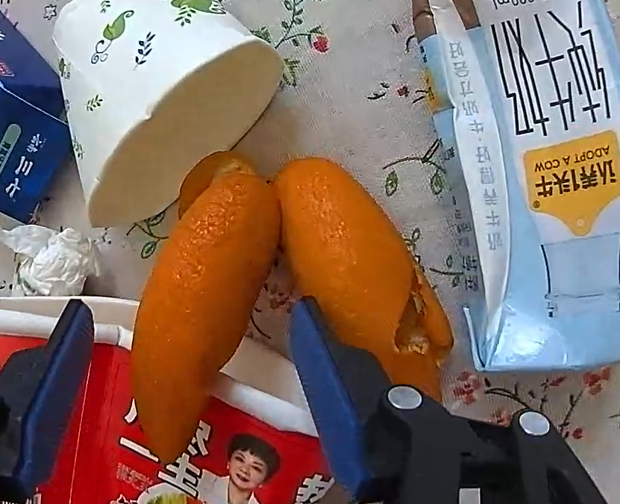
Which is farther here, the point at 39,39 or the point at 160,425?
the point at 39,39

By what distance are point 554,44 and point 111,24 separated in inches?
5.51

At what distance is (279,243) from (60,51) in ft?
0.37

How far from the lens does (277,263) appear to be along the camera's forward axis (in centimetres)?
15.5

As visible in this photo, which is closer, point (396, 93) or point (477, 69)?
point (477, 69)

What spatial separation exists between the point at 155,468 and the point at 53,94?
6.18 inches

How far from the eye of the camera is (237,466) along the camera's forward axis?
0.408ft

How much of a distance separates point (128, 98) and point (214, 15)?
0.128 ft

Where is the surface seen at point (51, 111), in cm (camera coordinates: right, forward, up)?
(-10.4, 16.0, 5.7)

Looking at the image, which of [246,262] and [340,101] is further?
[340,101]

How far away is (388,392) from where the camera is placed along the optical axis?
84 millimetres

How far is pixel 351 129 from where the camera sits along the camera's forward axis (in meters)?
0.14

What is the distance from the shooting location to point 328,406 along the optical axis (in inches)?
3.51

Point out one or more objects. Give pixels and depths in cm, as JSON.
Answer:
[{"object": "crushed red noodle cup", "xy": [201, 487], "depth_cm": 13.1}]

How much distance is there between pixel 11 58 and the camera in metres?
0.16

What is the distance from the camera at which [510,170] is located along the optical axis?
0.11 meters

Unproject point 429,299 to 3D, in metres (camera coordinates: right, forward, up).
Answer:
(0.034, 0.128, -0.014)

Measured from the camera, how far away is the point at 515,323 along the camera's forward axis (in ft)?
0.35
